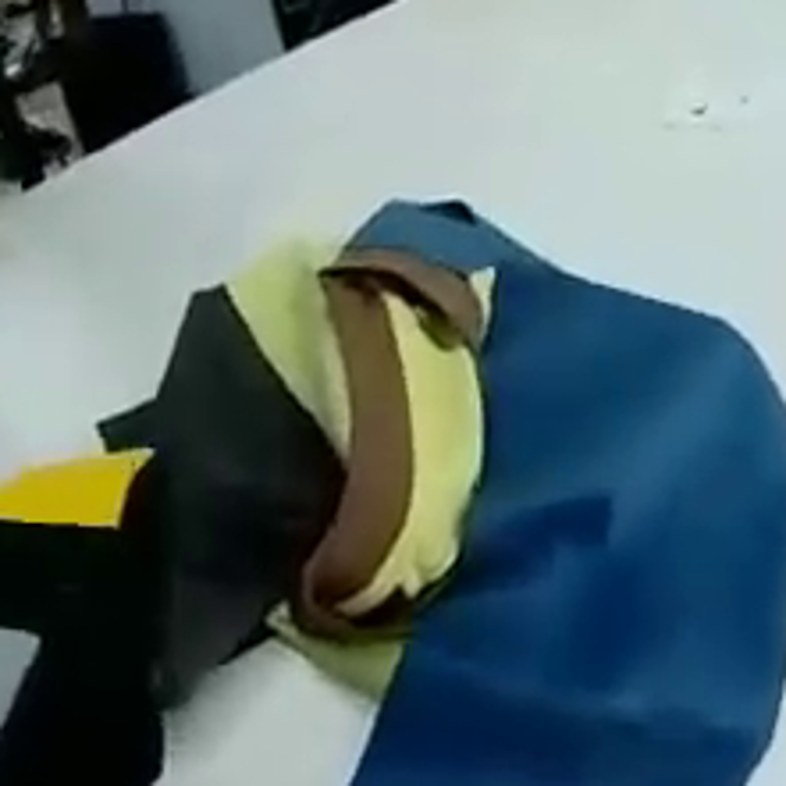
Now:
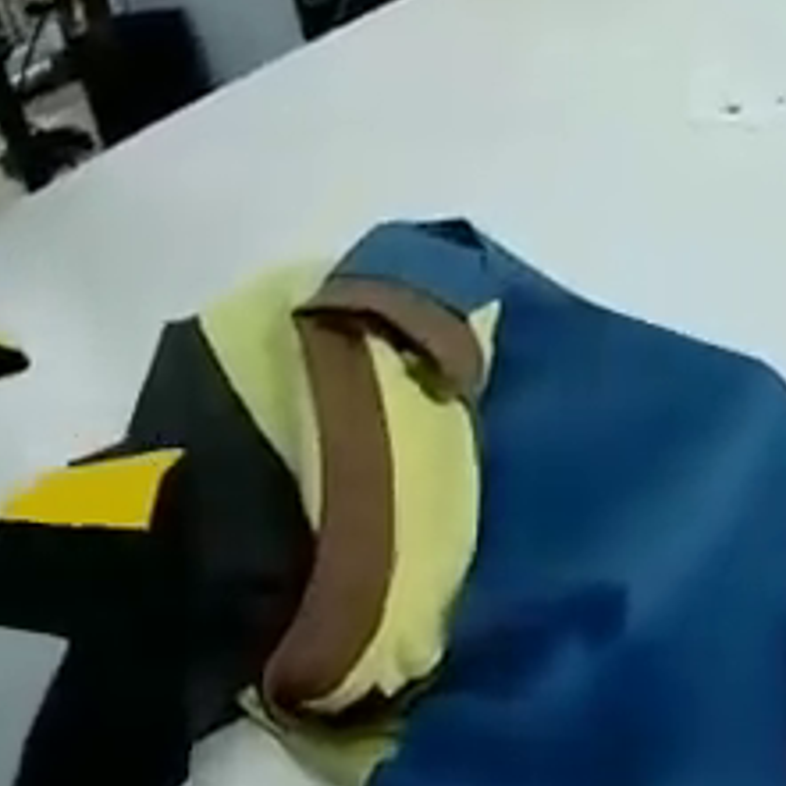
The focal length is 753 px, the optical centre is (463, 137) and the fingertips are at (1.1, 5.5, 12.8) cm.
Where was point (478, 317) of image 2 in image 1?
[477, 278]
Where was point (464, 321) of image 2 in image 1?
[466, 281]
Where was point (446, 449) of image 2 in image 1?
[453, 388]
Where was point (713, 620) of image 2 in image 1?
[689, 533]
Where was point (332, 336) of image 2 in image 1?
[353, 293]
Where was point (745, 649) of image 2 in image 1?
[714, 556]
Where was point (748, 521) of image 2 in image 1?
[714, 447]
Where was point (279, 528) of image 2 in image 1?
[303, 464]
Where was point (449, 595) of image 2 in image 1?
[461, 508]
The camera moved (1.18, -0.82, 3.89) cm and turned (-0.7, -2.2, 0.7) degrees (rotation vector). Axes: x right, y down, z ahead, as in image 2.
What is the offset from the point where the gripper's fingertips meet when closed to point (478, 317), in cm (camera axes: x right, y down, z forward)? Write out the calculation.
Match in image 1: (477, 278)
Lens distortion: small
With the camera's turn undone = (477, 278) rotated by (0.7, 2.2, -0.7) degrees = (508, 268)
Shift in y = 268 - 317 = -49 px
Pixels from centre = 268 - 137 = 131 px
Depth = (focal length * move down - pixels from centre * move ahead) / shift = (753 * (-0.82) - 131 * 3.89) / (-49) = (-617.46 - 509.59) / (-49) = -1127.05 / (-49) = 23.0 cm
Right of the camera = (x - centre x) * depth / focal length = (478 - 463) * 23.0 / 753 = 0.5 cm
Down from the camera = (y - centre y) * depth / focal length = (317 - 137) * 23.0 / 753 = 5.5 cm
From the fingertips = (right, down, depth) - fingertips = (0.5, 5.5, 23.0) - (1.1, 5.5, 12.8) = (-0.6, 0.0, 10.2) cm
Between the fingers? no
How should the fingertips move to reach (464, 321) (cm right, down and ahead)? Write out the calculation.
Match in image 1: (466, 281)
Lens distortion: small
With the camera's turn undone = (466, 281) rotated by (0.7, 2.2, -0.7) degrees = (497, 271)
Shift in y = 271 - 321 = -50 px
Pixels from centre = 271 - 137 = 134 px
Depth = (focal length * move down - pixels from centre * move ahead) / shift = (753 * (-0.82) - 134 * 3.89) / (-50) = (-617.46 - 521.26) / (-50) = -1138.72 / (-50) = 22.8 cm
Right of the camera = (x - centre x) * depth / focal length = (464 - 463) * 22.8 / 753 = 0.0 cm
Down from the camera = (y - centre y) * depth / focal length = (321 - 137) * 22.8 / 753 = 5.6 cm
From the fingertips = (right, down, depth) - fingertips = (0.0, 5.6, 22.8) - (1.1, 5.5, 12.8) = (-1.1, 0.1, 10.0) cm
Between the fingers? no
